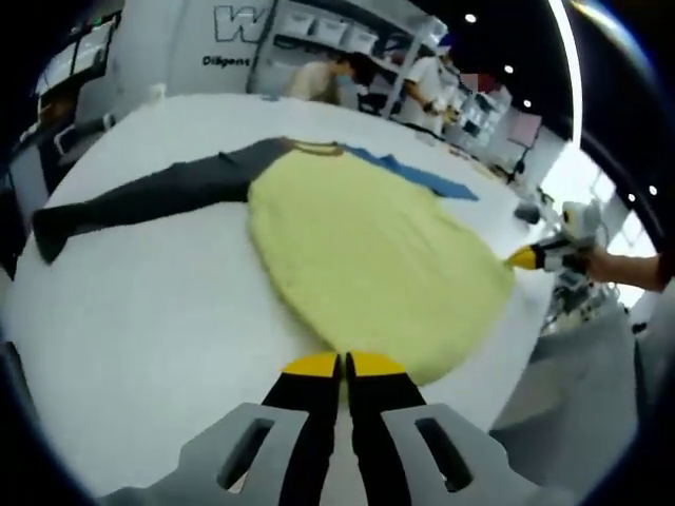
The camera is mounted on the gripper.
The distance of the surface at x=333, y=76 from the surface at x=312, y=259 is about 1416 mm.
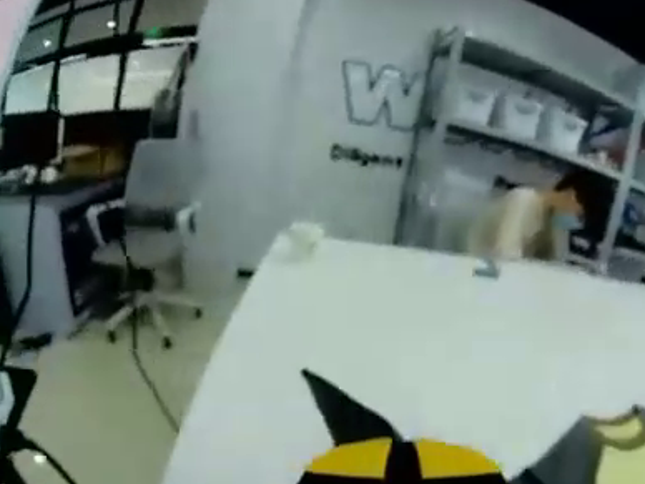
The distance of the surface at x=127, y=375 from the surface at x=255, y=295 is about 1220 mm.
